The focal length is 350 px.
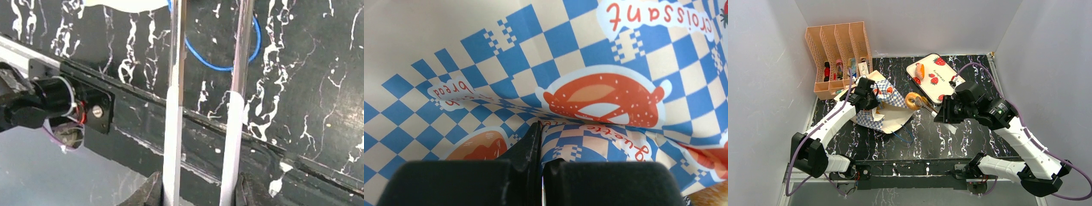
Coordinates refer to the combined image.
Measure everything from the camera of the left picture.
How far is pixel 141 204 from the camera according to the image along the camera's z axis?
10.1 cm

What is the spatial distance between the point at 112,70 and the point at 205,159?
195 mm

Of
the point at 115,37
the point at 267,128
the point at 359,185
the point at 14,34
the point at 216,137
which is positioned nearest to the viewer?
the point at 359,185

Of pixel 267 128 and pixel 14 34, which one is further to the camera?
pixel 14 34

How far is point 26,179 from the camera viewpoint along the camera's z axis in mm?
746

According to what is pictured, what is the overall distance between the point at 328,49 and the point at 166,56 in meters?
0.21

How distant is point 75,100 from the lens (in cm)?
58.2

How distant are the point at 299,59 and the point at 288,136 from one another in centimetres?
8.9

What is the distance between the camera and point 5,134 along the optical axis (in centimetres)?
75.5

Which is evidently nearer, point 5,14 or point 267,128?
point 267,128

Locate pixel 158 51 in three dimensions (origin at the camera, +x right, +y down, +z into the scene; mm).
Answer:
(-30, -67, 485)

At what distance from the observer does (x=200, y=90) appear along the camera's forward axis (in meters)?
0.46

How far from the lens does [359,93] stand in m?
0.34

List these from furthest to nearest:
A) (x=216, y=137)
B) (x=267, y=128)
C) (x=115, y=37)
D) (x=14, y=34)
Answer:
(x=14, y=34) > (x=115, y=37) > (x=216, y=137) > (x=267, y=128)

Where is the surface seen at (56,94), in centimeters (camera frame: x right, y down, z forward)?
(-18.7, -1.1, 55.4)

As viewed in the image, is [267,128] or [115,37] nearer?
[267,128]

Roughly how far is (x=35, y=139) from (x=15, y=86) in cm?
23.3

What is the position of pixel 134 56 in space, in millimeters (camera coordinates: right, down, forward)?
(-65, -65, 512)

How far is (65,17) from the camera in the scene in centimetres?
58.1

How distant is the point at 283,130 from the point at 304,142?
2.8 centimetres

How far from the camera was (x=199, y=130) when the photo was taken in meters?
0.47

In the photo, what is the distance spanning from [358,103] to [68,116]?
1.479 ft

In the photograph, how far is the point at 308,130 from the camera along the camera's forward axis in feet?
1.25
